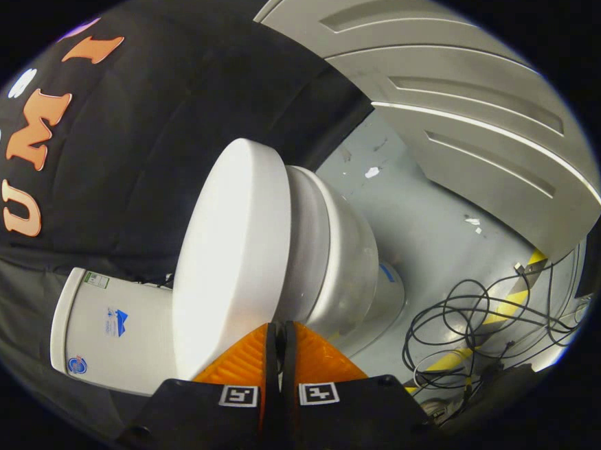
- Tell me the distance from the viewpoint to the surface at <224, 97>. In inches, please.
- Roughly 30.6 inches.
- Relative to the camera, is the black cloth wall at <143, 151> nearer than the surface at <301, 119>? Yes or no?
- yes
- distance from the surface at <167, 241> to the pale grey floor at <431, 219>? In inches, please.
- It comes to 49.1 inches.
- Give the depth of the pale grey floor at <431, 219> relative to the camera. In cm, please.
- Estimated at 55.8 centimeters.
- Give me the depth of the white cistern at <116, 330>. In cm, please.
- Roughly 32.0 centimeters.
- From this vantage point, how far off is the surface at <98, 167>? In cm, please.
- The depth is 63.7 centimeters.
